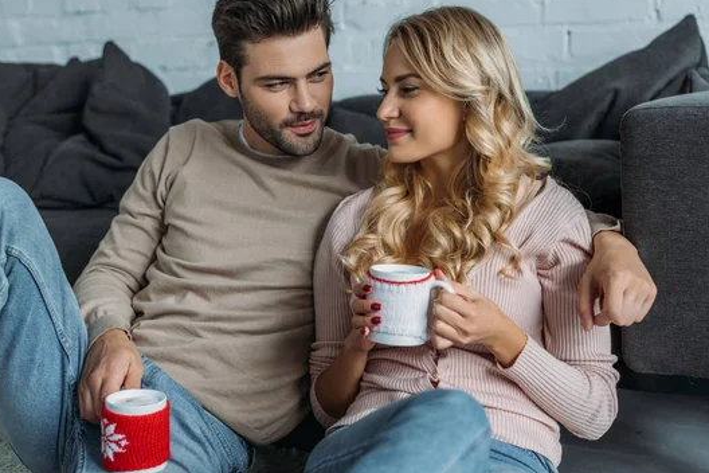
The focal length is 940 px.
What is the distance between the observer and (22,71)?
9.05 ft

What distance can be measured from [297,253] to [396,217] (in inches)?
7.5

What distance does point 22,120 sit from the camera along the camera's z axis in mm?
2667

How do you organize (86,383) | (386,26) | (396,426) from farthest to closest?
(386,26)
(86,383)
(396,426)

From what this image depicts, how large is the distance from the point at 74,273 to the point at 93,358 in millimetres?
724

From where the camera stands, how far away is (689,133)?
137cm

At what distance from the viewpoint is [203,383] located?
146 centimetres

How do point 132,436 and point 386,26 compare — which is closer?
point 132,436

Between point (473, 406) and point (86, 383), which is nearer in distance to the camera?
point (473, 406)

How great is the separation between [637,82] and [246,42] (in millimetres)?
869

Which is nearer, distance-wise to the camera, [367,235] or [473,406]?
[473,406]

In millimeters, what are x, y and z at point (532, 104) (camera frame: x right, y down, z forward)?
(406, -302, 2155)

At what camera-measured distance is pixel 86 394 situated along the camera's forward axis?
1332 mm

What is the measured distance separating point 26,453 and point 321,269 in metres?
0.52

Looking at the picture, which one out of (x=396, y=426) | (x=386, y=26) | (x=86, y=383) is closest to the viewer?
(x=396, y=426)

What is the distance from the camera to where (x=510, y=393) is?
129cm

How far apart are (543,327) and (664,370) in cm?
26

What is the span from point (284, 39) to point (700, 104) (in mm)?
662

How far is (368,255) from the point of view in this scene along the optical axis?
1385mm

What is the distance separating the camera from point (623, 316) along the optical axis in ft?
3.85

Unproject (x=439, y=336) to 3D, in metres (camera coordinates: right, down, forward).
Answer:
(0.11, 0.12, 1.17)

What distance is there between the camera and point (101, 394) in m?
1.31

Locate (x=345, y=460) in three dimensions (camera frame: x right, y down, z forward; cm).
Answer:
(-1, 28, 118)
